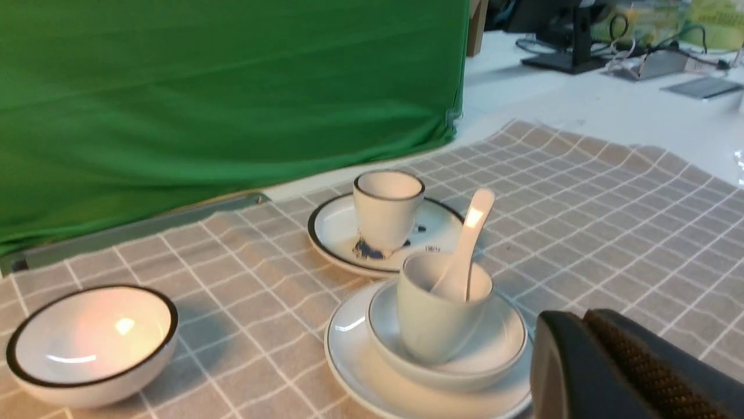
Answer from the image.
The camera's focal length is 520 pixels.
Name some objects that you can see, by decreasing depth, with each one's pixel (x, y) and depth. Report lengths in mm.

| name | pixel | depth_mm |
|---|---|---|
| black monitor stand | [580, 60] | 1479 |
| checkered tablecloth | [577, 224] | 684 |
| white plate | [332, 226] | 617 |
| green cloth | [115, 112] | 575 |
| white cup | [387, 203] | 535 |
| white bowl | [500, 338] | 457 |
| white plate | [352, 359] | 432 |
| white spoon | [454, 284] | 415 |
| white bowl | [98, 347] | 415 |
| white cup | [433, 328] | 408 |

